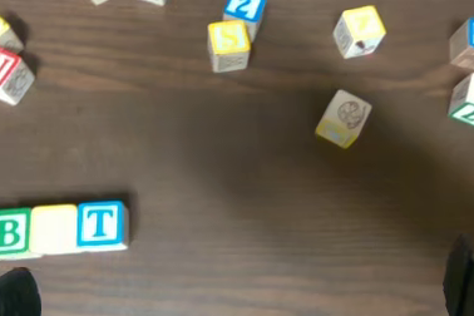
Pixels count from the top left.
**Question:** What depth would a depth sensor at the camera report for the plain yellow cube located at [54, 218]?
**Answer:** Approximately 27.4 cm.

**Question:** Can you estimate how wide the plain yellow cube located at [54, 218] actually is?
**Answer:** Approximately 3.0 cm.

